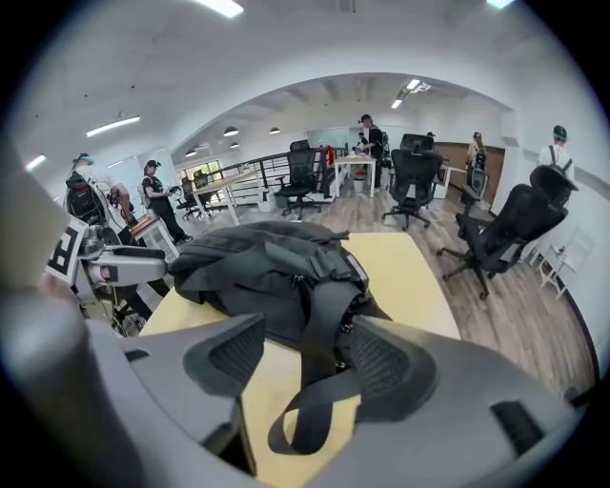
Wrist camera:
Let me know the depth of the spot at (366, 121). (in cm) 224.7 cm.
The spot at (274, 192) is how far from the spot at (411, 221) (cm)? 245.6 cm.
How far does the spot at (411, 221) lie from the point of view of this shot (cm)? 182.1 cm.
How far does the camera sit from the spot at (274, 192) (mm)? 2700 mm.
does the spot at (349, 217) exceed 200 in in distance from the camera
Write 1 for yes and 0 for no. 0
